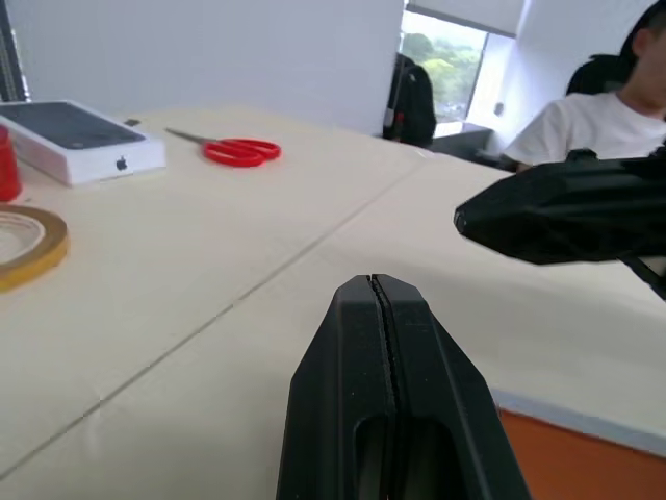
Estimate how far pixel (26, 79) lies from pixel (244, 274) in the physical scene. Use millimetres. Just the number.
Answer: 738
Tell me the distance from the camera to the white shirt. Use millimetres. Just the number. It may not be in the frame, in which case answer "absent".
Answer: 946
